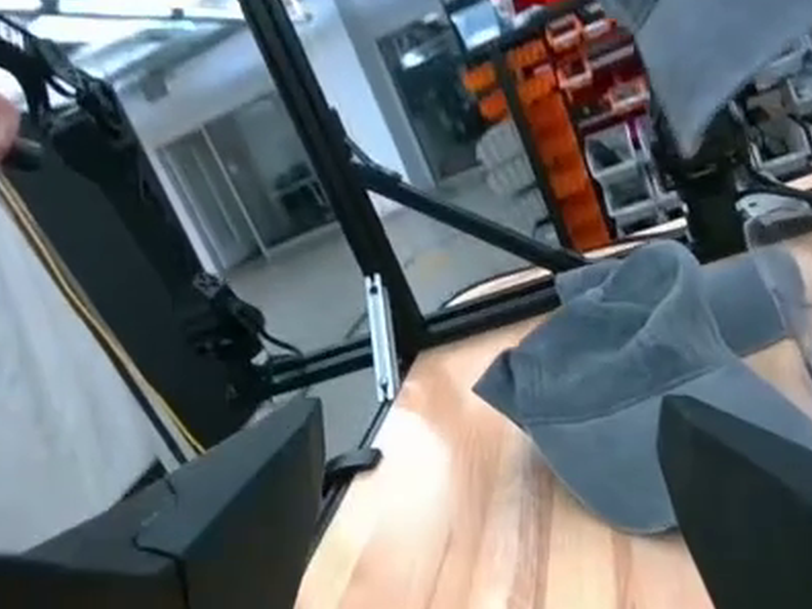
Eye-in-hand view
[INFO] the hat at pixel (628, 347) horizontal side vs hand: right
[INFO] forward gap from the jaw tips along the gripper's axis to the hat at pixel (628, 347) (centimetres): 29
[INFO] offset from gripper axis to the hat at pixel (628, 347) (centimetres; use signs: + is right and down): 12, 11
